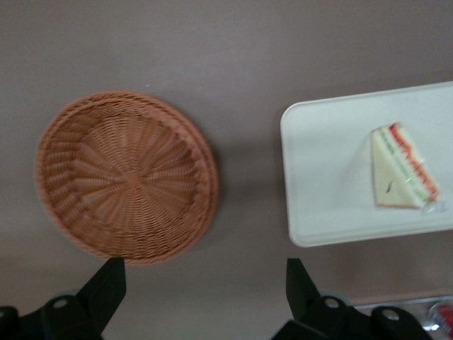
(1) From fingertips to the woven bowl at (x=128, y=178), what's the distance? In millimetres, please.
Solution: 356 millimetres
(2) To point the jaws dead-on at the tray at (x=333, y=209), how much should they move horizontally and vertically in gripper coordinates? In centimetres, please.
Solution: right: 20.8 centimetres and down: 7.0 centimetres
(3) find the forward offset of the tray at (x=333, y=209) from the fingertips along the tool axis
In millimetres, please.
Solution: 335 millimetres
